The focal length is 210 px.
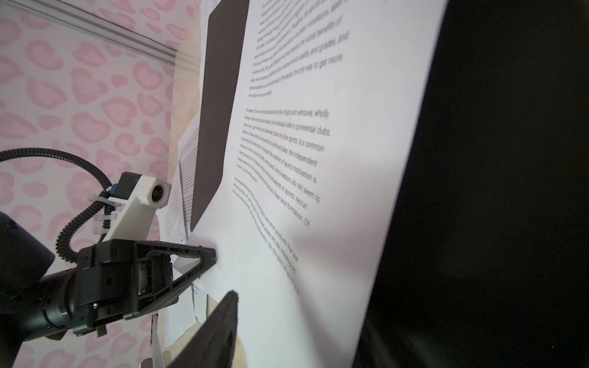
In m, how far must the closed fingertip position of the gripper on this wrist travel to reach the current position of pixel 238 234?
0.107

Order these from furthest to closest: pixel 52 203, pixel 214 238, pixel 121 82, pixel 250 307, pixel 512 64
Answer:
pixel 121 82 > pixel 52 203 > pixel 214 238 > pixel 250 307 > pixel 512 64

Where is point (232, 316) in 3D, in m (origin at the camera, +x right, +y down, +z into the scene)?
(-0.025, 0.050, 0.084)

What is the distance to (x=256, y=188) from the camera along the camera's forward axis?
0.162 m

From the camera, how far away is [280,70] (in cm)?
13.6

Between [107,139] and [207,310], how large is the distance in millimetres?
542

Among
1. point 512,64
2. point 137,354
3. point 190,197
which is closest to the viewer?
point 512,64

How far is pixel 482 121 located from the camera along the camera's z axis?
6.5 centimetres

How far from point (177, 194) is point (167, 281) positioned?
0.838 feet

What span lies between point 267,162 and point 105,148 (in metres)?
0.625

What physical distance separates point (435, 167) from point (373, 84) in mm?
36

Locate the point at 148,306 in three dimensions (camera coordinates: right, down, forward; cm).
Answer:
(-13.4, 10.6, 19.1)

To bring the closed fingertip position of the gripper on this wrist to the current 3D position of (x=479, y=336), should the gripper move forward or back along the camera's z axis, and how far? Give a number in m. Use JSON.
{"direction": "back", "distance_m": 0.030}

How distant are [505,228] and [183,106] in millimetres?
507

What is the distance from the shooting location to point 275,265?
0.446 feet

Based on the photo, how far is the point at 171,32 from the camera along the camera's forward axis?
0.520m

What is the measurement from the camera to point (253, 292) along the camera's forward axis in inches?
6.24

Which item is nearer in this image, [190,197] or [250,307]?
[250,307]

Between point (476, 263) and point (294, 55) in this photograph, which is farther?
point (294, 55)

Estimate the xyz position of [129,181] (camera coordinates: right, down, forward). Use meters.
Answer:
(-0.185, -0.003, 0.234)

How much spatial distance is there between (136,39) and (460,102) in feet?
2.432

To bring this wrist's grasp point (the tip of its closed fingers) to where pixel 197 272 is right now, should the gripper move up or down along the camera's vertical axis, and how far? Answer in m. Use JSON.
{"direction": "down", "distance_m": 0.033}

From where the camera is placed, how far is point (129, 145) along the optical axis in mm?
574

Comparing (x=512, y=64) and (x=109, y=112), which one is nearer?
(x=512, y=64)

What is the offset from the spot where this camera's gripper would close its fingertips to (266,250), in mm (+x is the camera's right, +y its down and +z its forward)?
(-17, -7, 51)

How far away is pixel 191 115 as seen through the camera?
37.9 centimetres

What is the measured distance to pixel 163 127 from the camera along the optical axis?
61.9 cm
